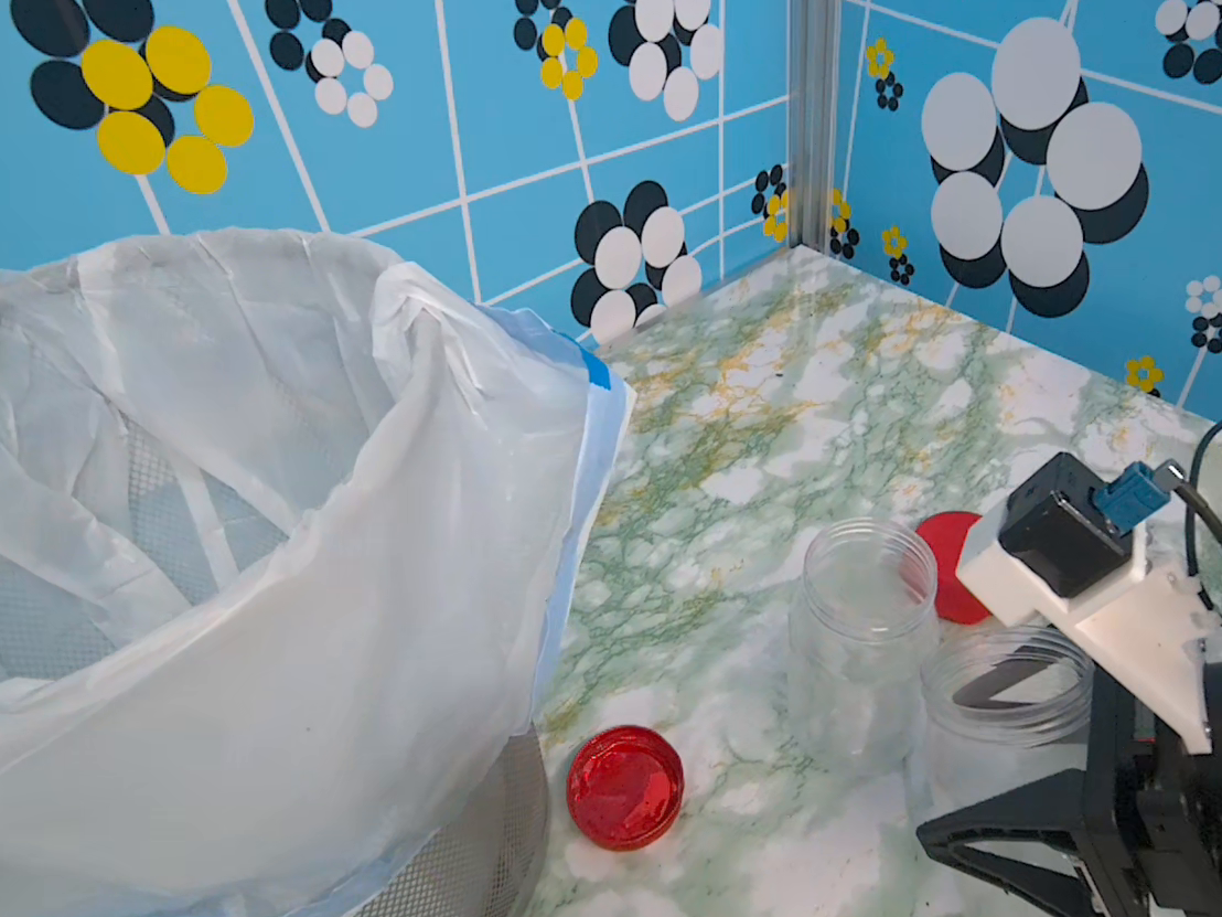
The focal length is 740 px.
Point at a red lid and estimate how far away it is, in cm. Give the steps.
Location: (625, 770)
Opposite edges: (567, 788), (683, 788)
Span in the image = 683 − 567 = 116 px
Physical span ≈ 6.5 cm
Distance = focal length × physical span / span in the image = 740 × 6.5 / 116 = 41.5 cm
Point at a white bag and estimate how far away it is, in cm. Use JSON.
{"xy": [74, 628], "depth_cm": 32.6}
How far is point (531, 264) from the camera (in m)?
0.663
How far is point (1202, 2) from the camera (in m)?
0.515
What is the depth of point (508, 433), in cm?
25.6
